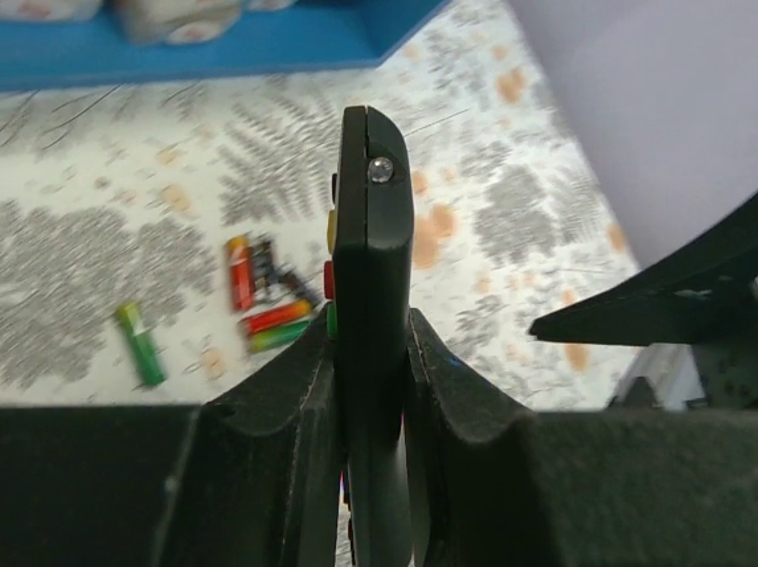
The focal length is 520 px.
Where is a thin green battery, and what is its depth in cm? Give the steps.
Location: (144, 352)
Edges: (124, 303), (157, 385)
Size in pixels = sqrt((157 - 124)^2 + (385 - 303)^2) = 88 px
Actual size ≈ 4.3 cm
Distance = focal length * actual size / size in pixels = 520 * 4.3 / 88 = 25.4 cm
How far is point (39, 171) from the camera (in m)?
0.256
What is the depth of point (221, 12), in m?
0.310
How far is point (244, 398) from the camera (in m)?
0.080
